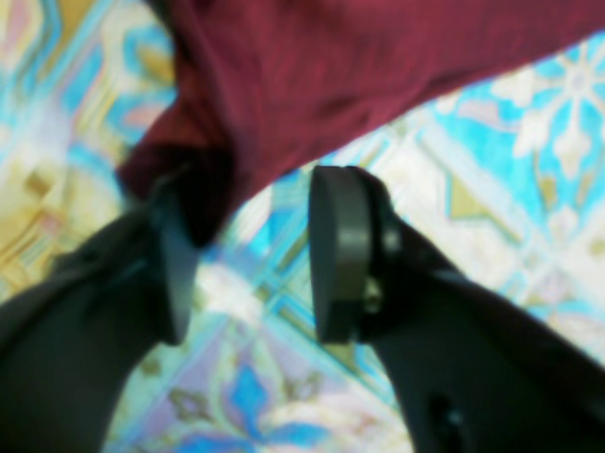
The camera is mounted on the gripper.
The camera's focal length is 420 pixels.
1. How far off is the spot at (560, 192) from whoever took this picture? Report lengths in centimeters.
Looks like 16.6 cm.
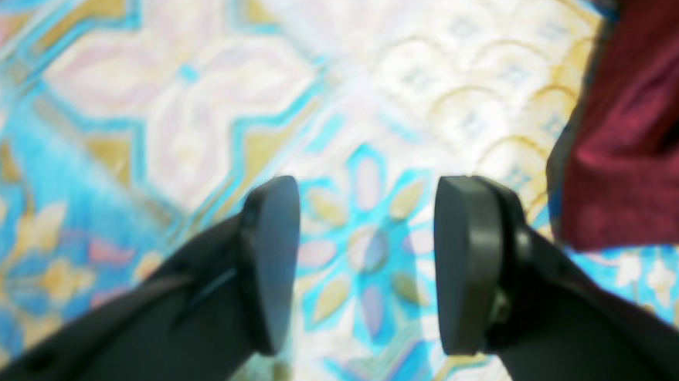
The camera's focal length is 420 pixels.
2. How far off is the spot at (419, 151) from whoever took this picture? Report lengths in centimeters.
Looks like 16.0 cm.
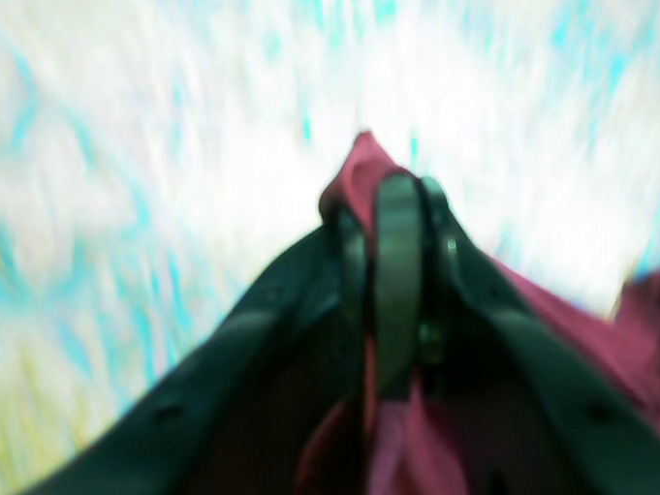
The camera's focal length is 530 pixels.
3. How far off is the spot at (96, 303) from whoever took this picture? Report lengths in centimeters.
Looks like 28.8 cm.
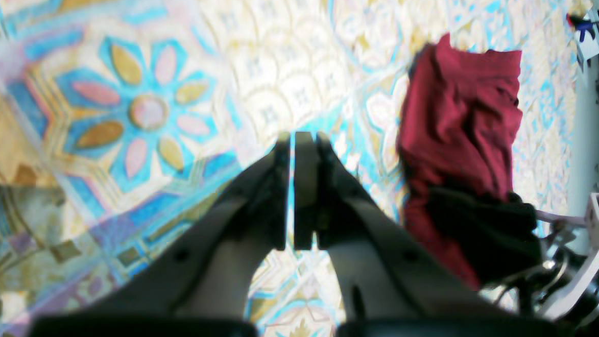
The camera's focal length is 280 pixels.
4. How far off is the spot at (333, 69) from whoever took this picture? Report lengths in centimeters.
Looks like 20.1 cm.
